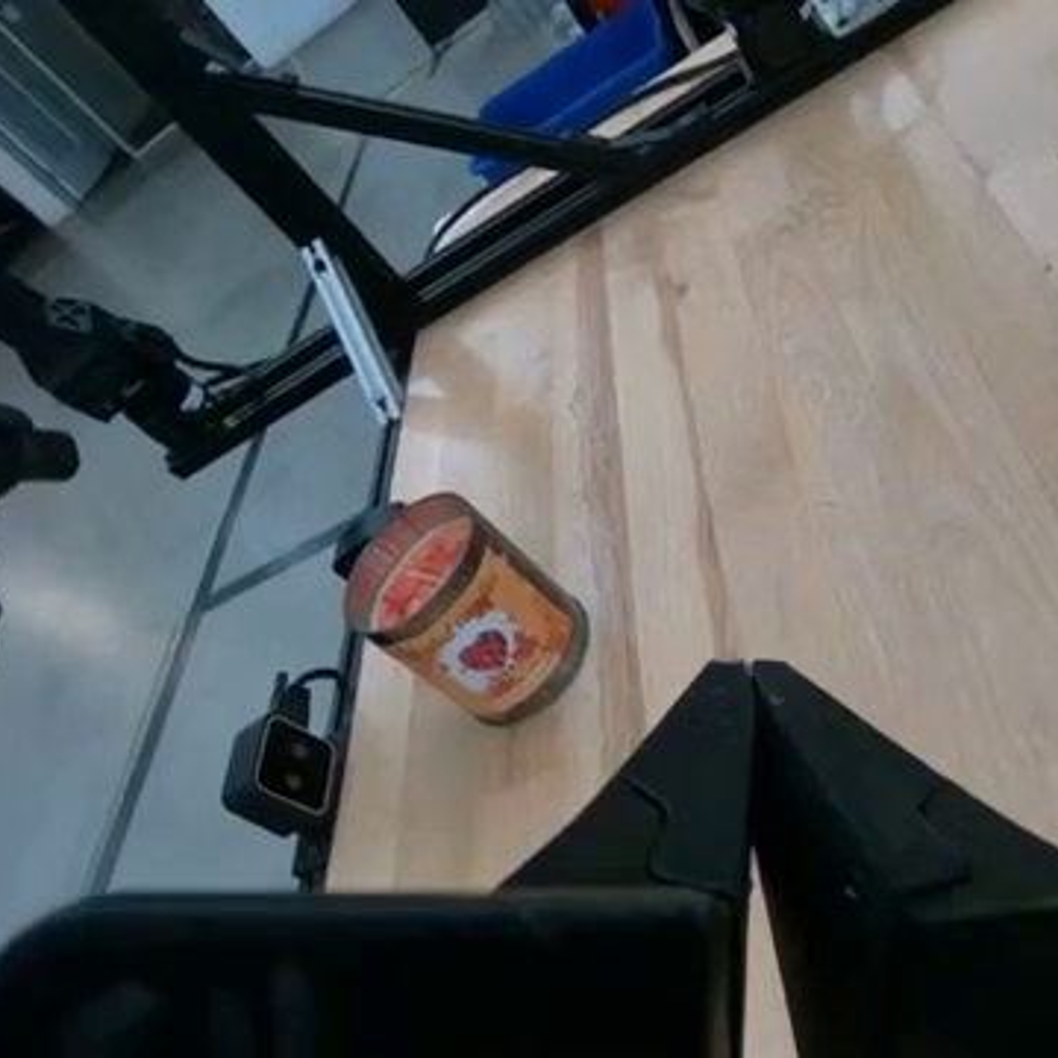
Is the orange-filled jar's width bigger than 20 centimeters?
no
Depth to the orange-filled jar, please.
40.9 centimeters
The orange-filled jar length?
11.4 centimeters
